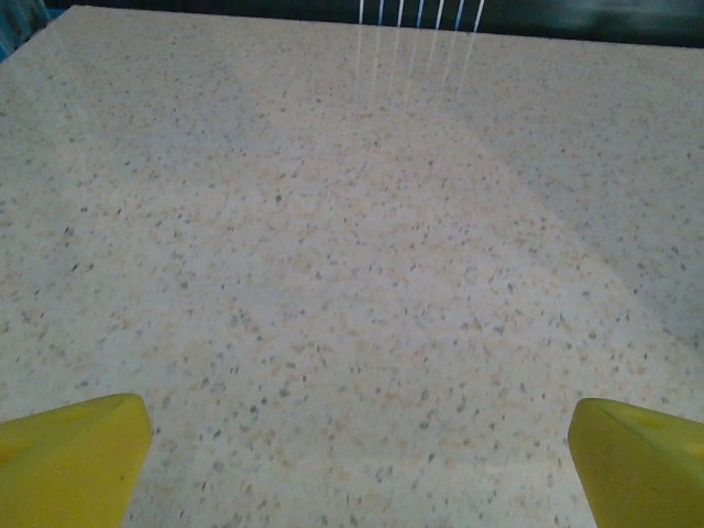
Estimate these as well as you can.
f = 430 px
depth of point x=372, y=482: 14.4 centimeters
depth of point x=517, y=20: 40.8 centimeters
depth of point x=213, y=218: 22.2 centimeters
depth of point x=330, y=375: 16.8 centimeters
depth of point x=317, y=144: 26.8 centimeters
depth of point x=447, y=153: 26.9 centimeters
